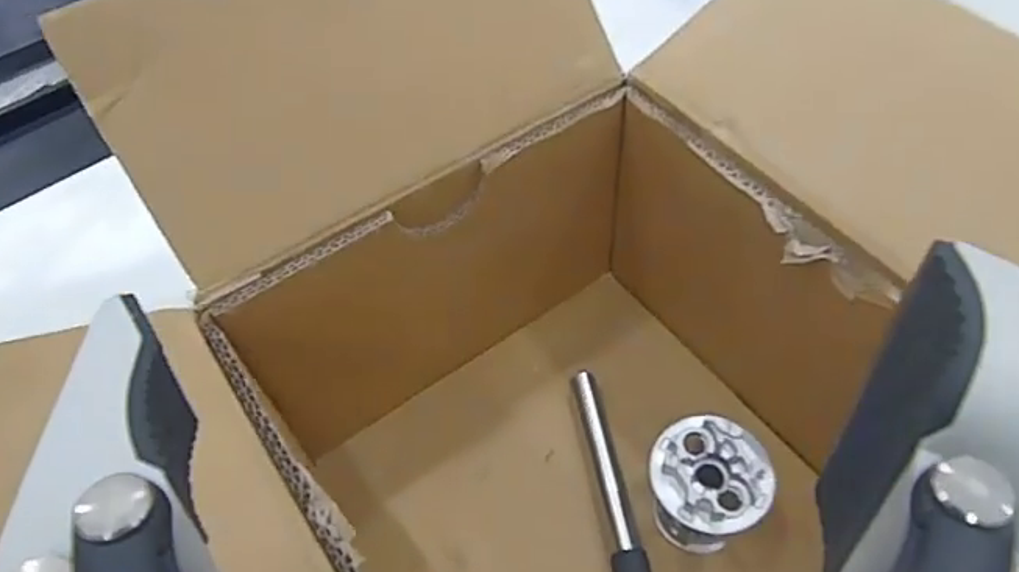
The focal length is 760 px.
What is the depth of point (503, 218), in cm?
38.7
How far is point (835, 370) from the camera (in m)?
0.356
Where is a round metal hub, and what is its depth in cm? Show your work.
Position in the image: (710, 483)
Edge pixels: (652, 499), (769, 460)
Span in the image = √((769 - 652)² + (499 - 460)²) = 123 px
True span ≈ 6.0 cm
Depth = focal length · true span / span in the image = 760 · 6.0 / 123 = 37.1 cm
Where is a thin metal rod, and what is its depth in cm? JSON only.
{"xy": [606, 469], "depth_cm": 39.7}
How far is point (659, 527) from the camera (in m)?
0.389
